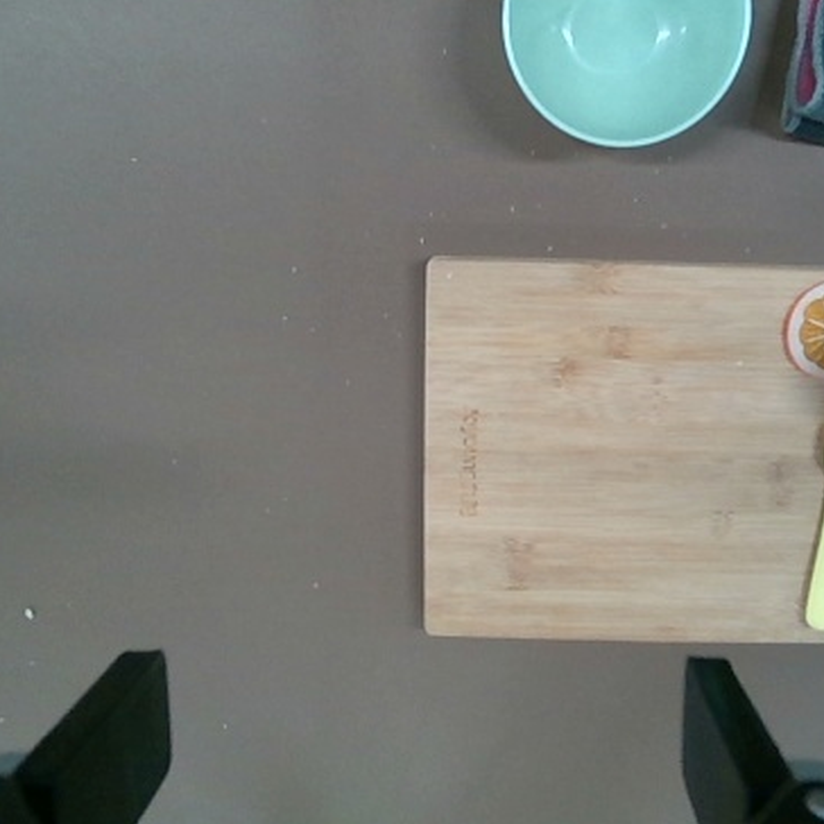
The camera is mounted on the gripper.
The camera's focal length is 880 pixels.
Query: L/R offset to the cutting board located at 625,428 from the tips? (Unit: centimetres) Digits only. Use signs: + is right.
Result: +9.3
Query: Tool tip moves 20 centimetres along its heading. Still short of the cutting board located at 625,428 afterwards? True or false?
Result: true
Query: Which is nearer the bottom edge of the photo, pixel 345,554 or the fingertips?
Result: the fingertips
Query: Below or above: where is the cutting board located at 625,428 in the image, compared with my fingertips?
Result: above
